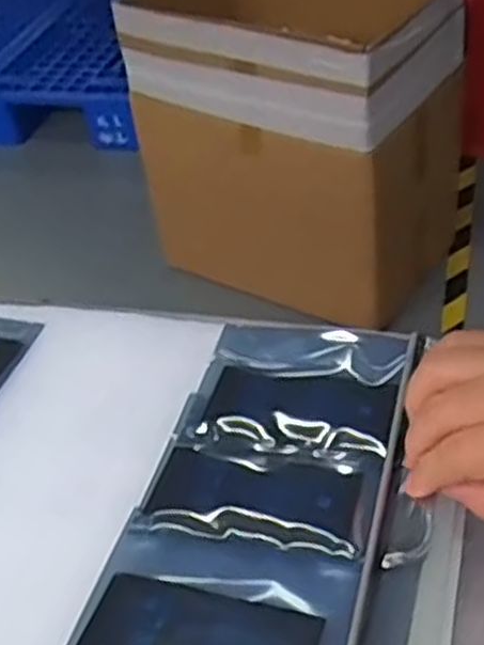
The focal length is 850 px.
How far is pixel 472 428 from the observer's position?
35.9 centimetres

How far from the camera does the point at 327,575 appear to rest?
0.377 m

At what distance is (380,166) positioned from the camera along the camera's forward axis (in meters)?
1.372

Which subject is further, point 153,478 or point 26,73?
point 26,73

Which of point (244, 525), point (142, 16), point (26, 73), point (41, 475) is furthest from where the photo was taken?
point (26, 73)

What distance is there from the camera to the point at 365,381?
1.546 ft

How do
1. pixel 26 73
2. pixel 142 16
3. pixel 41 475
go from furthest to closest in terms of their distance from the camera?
pixel 26 73 → pixel 142 16 → pixel 41 475

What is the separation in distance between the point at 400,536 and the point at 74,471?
173 millimetres

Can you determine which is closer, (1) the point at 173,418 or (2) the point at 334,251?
(1) the point at 173,418

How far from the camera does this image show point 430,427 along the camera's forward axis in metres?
0.378

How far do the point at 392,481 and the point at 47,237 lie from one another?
2.188m

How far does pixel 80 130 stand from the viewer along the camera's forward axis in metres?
2.192

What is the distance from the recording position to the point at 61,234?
8.004ft

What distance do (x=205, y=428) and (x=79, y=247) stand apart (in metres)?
2.082

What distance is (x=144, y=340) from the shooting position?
1.676 ft

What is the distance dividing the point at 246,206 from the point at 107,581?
3.842 feet

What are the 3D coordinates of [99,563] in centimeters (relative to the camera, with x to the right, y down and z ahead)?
(-6.6, 11.4, 40.7)

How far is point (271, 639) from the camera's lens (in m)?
0.359

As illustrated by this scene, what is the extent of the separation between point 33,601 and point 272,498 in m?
0.120

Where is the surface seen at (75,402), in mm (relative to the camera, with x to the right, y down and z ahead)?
(-92, 44, 481)

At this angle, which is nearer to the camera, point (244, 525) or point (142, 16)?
point (244, 525)

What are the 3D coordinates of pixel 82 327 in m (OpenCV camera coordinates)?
(-0.095, 0.003, 0.525)

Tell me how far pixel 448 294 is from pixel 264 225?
414mm
